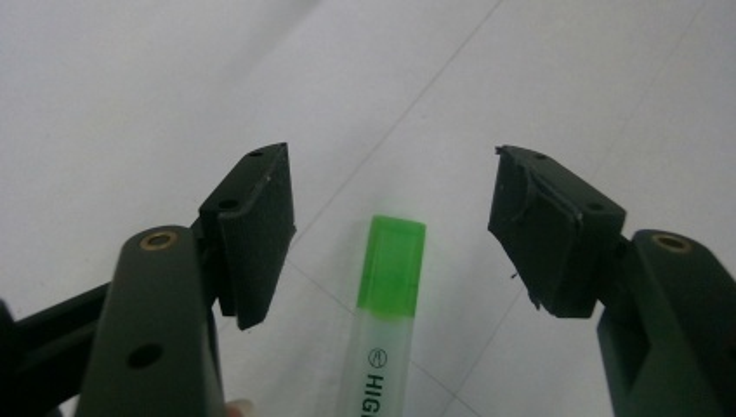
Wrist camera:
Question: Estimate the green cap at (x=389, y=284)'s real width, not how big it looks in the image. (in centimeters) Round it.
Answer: That'd be about 2 cm.

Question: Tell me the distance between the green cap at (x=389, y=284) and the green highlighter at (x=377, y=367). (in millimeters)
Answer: Looks like 32 mm.

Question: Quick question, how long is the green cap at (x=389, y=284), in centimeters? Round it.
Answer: Roughly 4 cm.

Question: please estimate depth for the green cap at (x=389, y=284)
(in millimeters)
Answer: Depth: 152 mm.

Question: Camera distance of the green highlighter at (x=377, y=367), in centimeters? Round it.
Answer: 15 cm or so.

